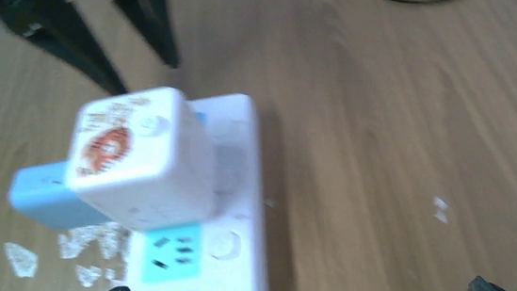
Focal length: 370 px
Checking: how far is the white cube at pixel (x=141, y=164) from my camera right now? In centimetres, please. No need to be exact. 17 centimetres
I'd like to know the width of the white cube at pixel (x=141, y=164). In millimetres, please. 76 millimetres
